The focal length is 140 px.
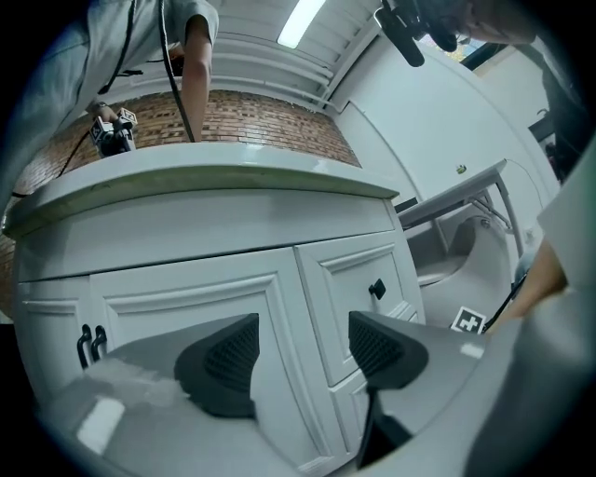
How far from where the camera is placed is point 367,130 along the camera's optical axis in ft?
3.878

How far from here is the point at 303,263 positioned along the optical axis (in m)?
0.191

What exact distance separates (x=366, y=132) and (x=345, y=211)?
5.089ft

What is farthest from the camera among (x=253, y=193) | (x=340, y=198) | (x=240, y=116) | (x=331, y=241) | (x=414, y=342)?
(x=240, y=116)

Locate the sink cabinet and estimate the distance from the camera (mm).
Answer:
[233, 306], 143 mm

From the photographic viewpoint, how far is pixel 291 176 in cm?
20.0

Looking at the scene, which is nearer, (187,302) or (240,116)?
(187,302)

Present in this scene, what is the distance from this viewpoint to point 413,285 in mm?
301

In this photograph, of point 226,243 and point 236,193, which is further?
point 236,193

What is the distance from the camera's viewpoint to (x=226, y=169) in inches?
5.92

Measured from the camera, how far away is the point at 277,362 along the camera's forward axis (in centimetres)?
13.9

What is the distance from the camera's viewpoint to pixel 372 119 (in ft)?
3.588

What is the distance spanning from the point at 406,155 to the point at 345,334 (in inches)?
56.46

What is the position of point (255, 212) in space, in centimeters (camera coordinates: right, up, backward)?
(-6.3, 3.8, -18.7)

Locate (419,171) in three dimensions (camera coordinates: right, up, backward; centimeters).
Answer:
(97.1, 55.9, -88.0)

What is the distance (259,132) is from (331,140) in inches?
31.15

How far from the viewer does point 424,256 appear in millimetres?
873

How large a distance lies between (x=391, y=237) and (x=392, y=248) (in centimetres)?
3.0
